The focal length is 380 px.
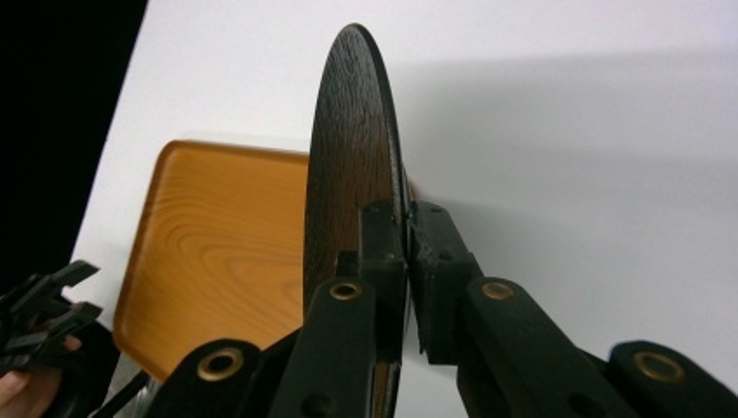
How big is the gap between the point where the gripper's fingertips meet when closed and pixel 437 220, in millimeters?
21

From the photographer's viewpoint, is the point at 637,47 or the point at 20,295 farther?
the point at 20,295

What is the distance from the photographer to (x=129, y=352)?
456 mm

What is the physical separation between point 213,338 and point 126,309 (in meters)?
0.173

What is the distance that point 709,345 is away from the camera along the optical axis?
19.5 centimetres

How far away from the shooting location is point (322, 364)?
5.3 centimetres

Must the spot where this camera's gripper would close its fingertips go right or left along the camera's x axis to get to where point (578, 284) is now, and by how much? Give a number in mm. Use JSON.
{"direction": "right", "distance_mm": 119}

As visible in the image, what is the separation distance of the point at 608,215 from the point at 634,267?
0.033 m

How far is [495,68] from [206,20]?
42.2cm

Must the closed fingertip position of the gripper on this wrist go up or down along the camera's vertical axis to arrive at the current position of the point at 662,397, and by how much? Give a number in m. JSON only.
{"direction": "down", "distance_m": 0.018}

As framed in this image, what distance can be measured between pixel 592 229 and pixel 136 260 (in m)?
0.511

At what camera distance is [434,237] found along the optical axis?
83 millimetres

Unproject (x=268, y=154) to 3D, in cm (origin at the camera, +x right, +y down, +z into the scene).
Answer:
(-10.1, -5.5, 38.3)

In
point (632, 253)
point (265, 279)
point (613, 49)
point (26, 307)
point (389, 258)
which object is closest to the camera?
point (389, 258)

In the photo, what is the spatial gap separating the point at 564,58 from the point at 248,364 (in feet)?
0.928

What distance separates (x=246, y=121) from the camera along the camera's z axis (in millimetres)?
428

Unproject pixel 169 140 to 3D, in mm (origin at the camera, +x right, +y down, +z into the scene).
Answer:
(-267, -92, 506)

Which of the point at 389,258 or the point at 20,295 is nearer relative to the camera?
the point at 389,258

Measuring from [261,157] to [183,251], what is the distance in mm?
154

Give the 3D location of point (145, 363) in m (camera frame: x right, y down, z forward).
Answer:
(-0.262, 0.181, 0.441)

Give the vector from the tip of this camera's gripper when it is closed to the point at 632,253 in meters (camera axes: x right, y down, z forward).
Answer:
(0.145, 0.020, 0.106)

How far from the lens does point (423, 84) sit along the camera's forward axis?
31.4cm

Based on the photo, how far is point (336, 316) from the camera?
0.064 metres

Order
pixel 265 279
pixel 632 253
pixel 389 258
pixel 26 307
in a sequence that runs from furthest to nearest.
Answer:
pixel 26 307
pixel 265 279
pixel 632 253
pixel 389 258

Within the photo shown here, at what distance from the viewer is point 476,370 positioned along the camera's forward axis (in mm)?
68

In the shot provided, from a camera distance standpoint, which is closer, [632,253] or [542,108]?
[632,253]

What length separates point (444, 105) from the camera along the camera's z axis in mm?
300
